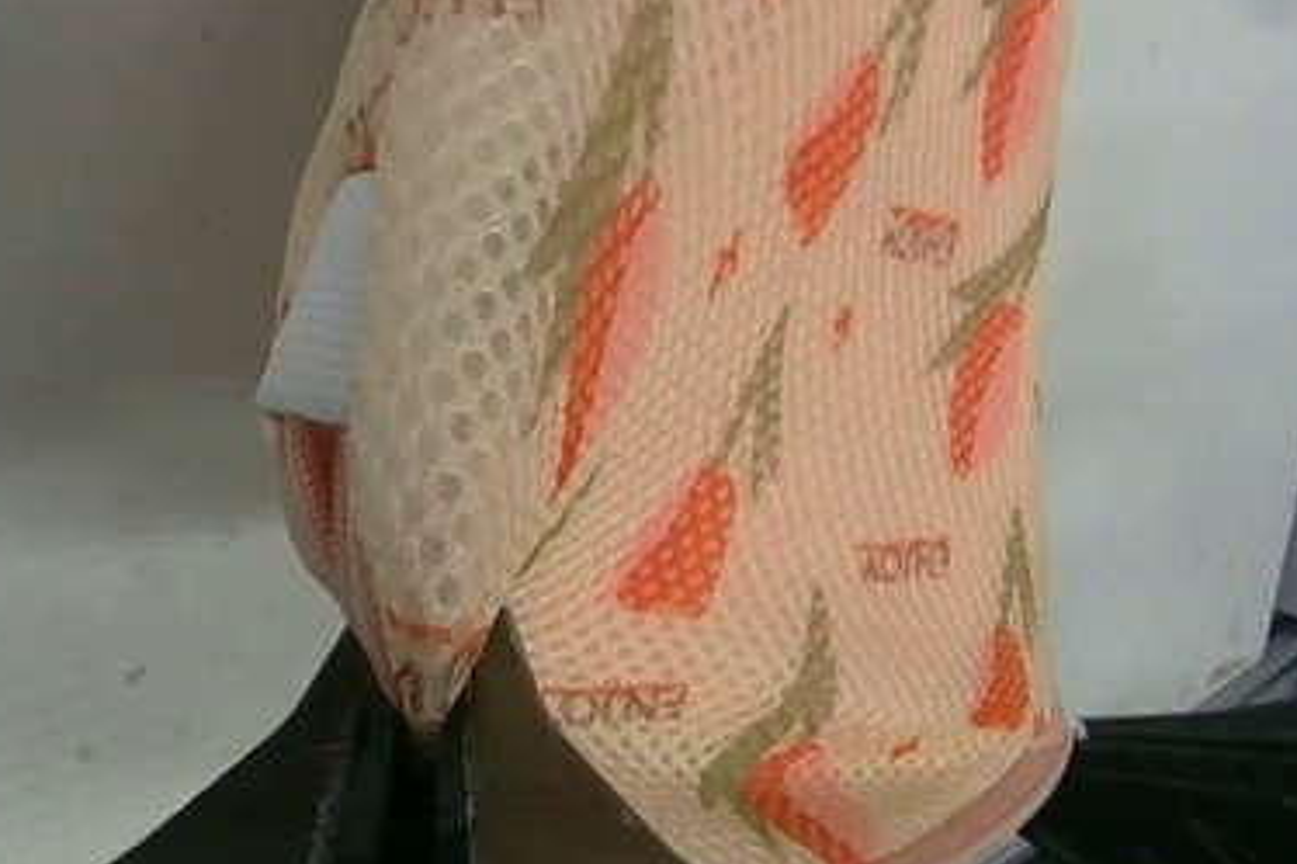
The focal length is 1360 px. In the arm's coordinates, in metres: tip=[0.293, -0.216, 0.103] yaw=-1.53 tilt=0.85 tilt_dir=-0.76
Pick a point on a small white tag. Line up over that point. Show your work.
Small white tag: pixel (317, 324)
Where the gripper would land: (100, 406)
Offset right in the picture ≈ -0.020 m, after correcting for the viewing angle (in raw pixels, the point is right of the landing spot)
Offset up in the picture ≈ 0.037 m
Picture right, in the arm's axes = (cos(yaw), sin(yaw)) = (cos(-1.53), sin(-1.53)) = (0.041, -0.999)
Picture up, in the arm's axes = (-sin(yaw), cos(yaw)) = (0.999, 0.041)
Move = offset right × picture right + offset up × picture up = -0.020 × (0.041, -0.999) + 0.037 × (0.999, 0.041) = (0.036, 0.021) m
Goal = tip + move = (0.293, -0.216) + (0.036, 0.021) = (0.329, -0.195) m
Distance to move = √(0.036² + 0.021²) = 0.042 m
Already lined up (within 0.02 m)? 0.042 ≥ 0.02, so no
